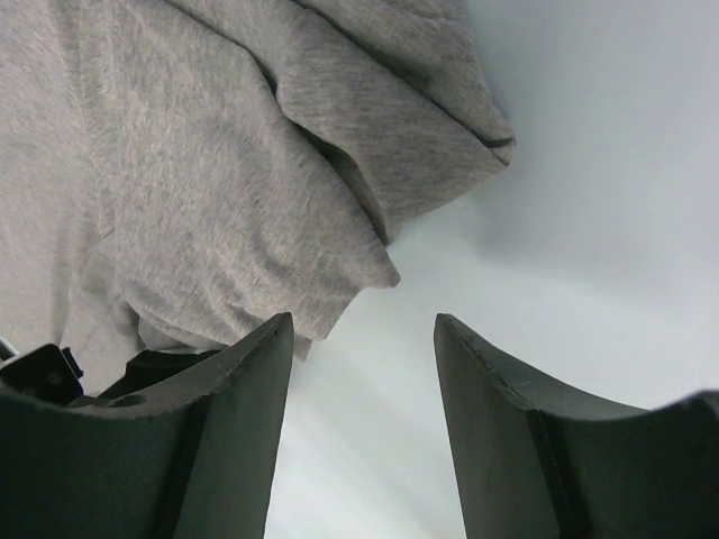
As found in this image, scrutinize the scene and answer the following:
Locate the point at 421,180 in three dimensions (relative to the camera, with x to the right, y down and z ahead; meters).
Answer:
(0.018, -0.031, 0.148)

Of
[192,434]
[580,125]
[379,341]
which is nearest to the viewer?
[192,434]

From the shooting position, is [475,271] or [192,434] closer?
[192,434]

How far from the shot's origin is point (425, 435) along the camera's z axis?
282 mm

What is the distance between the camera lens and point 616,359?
0.631 ft

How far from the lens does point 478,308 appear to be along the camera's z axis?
0.213 meters

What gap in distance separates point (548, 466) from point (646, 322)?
14.5 cm

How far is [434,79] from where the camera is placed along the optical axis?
13.6 cm

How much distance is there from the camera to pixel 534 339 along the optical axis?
0.207 m

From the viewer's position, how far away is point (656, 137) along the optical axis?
0.475 ft

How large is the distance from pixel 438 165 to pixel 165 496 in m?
0.119

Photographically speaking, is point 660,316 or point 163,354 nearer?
point 660,316

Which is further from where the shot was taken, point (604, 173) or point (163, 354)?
point (163, 354)

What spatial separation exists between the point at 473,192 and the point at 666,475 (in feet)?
0.511

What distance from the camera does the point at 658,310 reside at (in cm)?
17.3

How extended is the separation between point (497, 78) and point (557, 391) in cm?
11.8

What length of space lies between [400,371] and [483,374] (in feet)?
0.559

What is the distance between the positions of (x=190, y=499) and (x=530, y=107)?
15.7 cm

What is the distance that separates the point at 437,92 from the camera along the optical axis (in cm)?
13.8

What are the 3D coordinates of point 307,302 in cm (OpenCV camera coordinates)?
(-2.7, 1.3, 19.2)

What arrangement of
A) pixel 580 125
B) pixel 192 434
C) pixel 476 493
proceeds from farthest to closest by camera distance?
pixel 580 125, pixel 476 493, pixel 192 434

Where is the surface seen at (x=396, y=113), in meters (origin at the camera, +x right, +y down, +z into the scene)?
(0.008, -0.051, 0.140)

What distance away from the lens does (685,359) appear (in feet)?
0.583
